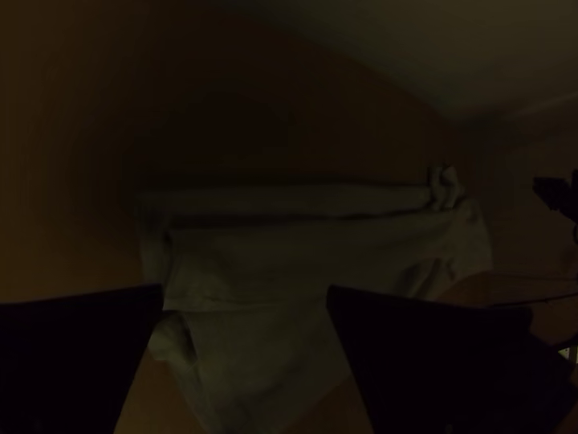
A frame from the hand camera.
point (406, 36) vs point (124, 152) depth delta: 8.8 in
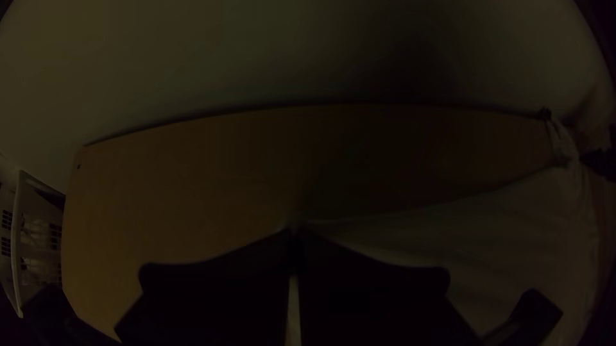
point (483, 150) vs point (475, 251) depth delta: 1.6 in
